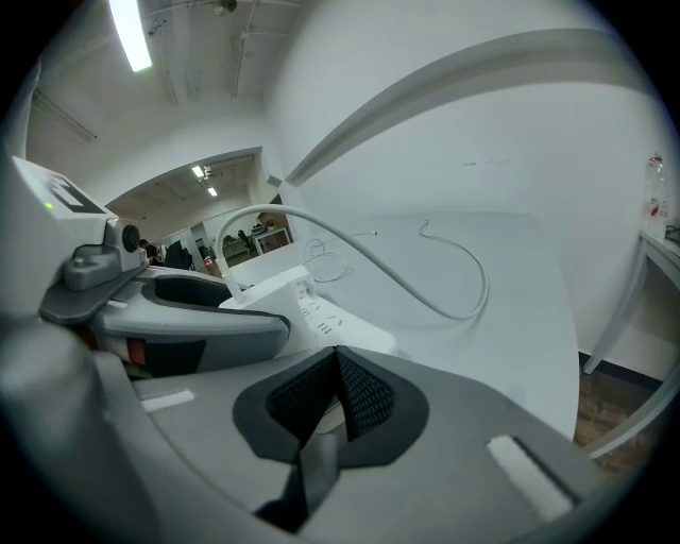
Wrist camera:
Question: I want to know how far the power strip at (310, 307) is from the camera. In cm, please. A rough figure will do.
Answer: 20 centimetres.

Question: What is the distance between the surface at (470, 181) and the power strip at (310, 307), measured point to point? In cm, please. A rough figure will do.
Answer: That's roughly 99 centimetres.

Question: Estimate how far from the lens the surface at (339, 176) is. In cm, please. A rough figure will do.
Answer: 151 centimetres or so.

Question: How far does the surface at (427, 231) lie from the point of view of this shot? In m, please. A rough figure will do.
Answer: I'd estimate 0.49 metres.

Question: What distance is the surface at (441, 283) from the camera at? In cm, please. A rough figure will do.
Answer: 23 centimetres from the camera.

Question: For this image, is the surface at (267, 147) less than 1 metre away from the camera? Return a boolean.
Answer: False

